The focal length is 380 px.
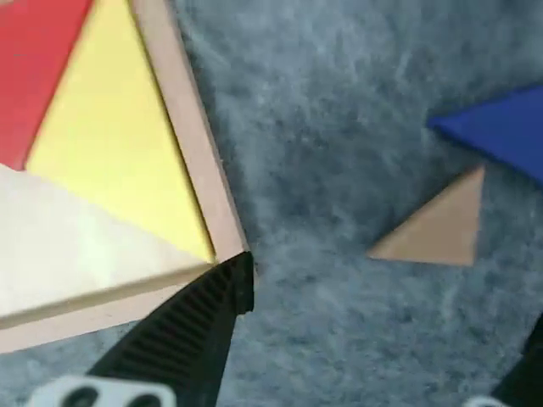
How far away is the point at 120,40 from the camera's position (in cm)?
11.8

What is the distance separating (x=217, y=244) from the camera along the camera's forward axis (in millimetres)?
134

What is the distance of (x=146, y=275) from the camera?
144 millimetres

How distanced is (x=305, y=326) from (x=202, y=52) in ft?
0.355

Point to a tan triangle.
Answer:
[437, 227]

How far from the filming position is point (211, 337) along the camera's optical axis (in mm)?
92

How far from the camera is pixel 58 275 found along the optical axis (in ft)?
0.475

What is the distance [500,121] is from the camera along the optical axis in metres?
0.125

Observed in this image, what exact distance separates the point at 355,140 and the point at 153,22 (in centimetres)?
7.5

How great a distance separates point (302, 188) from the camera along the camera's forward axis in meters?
0.139

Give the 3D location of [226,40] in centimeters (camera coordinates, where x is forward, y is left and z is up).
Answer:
(12.7, 1.8, 5.4)

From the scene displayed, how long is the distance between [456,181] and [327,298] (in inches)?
2.52

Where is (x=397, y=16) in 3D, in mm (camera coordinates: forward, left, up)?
(126, -38, 61)

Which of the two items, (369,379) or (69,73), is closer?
(69,73)

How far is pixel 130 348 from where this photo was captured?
0.083 m

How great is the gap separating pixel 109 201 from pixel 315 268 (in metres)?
0.077

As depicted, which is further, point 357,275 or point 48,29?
point 357,275

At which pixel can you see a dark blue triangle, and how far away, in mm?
[501,127], 125 mm
